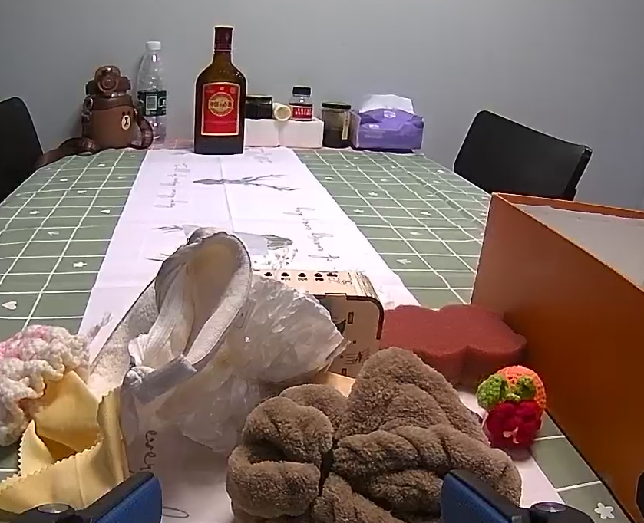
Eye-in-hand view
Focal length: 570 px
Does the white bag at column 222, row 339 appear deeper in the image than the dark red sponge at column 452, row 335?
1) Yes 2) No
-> 2
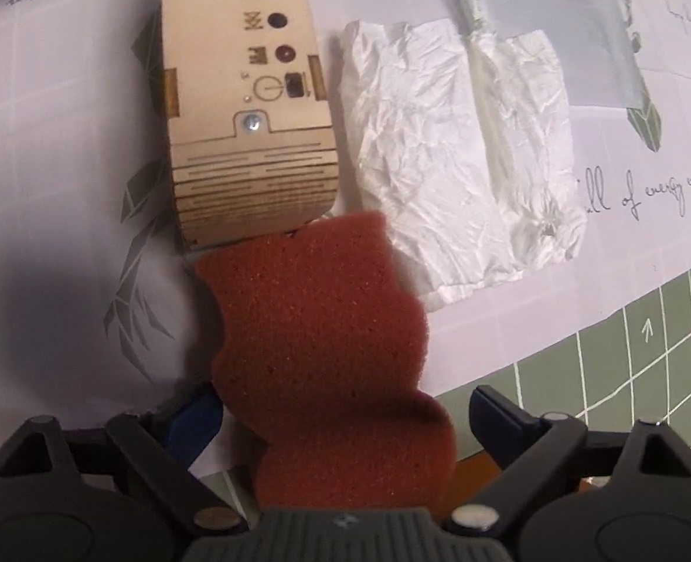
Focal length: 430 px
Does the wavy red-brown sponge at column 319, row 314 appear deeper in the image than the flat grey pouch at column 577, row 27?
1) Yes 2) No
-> 2
